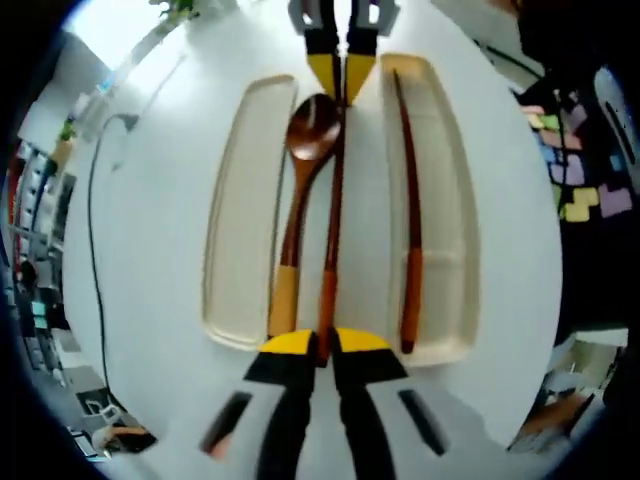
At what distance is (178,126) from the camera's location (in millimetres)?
179

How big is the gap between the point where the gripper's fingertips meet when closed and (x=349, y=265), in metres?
0.04

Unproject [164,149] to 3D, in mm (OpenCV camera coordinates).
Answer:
(-190, -104, 175)

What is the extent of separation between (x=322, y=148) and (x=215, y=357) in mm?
174

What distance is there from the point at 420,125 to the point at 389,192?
6.7cm

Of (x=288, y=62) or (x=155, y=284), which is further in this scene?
(x=288, y=62)

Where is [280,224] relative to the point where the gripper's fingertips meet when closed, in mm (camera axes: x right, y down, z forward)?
(-27, -59, 11)

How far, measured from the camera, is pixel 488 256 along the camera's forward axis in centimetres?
11.1

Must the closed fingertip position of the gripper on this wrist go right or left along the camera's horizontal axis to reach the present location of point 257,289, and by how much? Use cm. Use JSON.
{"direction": "left", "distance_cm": 4.3}

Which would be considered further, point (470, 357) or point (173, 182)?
point (173, 182)

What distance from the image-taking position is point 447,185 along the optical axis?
0.12 metres

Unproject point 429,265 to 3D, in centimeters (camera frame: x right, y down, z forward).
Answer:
(6.3, 1.7, 11.7)

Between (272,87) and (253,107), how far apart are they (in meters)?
0.03

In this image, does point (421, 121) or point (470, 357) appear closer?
point (470, 357)

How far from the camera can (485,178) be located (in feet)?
0.39

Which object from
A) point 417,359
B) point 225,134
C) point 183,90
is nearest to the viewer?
point 417,359

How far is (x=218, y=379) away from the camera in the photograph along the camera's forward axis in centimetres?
12.3

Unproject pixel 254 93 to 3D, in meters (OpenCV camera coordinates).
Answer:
(-0.072, -0.145, 0.165)

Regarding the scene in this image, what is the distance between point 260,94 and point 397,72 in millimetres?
135

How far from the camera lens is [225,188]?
0.483 feet

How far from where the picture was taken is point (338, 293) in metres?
0.12

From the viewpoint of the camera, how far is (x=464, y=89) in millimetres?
136

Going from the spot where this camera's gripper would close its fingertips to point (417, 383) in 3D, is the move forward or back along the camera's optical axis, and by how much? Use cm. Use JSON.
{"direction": "back", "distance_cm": 7.2}

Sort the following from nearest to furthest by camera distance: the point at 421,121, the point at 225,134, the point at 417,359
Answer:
1. the point at 417,359
2. the point at 421,121
3. the point at 225,134

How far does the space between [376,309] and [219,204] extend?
13.4 centimetres

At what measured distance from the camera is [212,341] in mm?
129

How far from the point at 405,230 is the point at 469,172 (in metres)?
0.07
